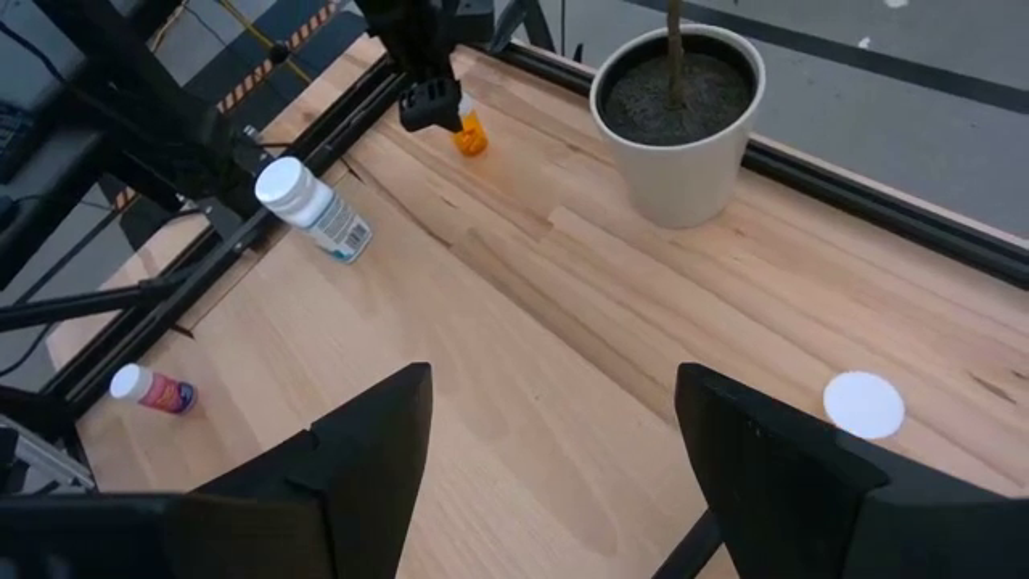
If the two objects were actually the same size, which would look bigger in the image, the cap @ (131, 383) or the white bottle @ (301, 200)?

the white bottle

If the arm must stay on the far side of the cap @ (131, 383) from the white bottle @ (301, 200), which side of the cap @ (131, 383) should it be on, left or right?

left

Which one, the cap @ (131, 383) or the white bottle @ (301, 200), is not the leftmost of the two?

the white bottle

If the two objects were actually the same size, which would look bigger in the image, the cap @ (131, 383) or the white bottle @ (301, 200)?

the white bottle

